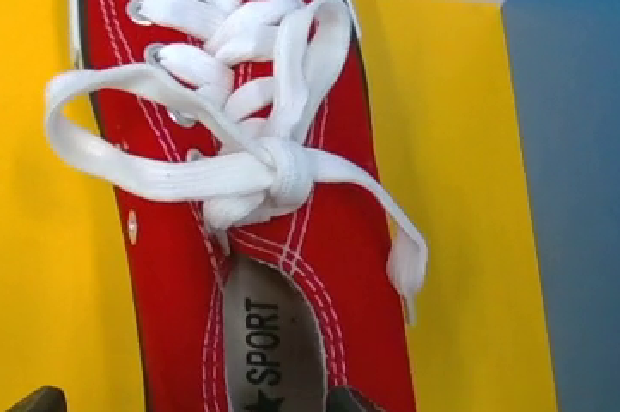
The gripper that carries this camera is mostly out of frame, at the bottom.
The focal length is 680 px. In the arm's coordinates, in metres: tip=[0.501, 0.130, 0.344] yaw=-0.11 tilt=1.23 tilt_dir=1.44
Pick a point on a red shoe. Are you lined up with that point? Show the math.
Red shoe: pixel (217, 48)
Spot straight below the gripper: (194, 399)
Gap right in the picture ≈ 0.005 m
Gap up in the picture ≈ 0.094 m
Picture right, in the arm's axes = (cos(yaw), sin(yaw)) = (cos(-0.11), sin(-0.11)) = (0.994, -0.110)
Picture up, in the arm's axes = (-sin(yaw), cos(yaw)) = (0.110, 0.994)
Move = gap right × picture right + gap up × picture up = 0.005 × (0.994, -0.110) + 0.094 × (0.110, 0.994) = (0.015, 0.093) m
Target = tip + move = (0.501, 0.130) + (0.015, 0.093) = (0.516, 0.223) m
Length of the move = √(0.015² + 0.093²) = 0.094 m
Lined up (within 0.02 m)? 0.094 ≥ 0.02, so no
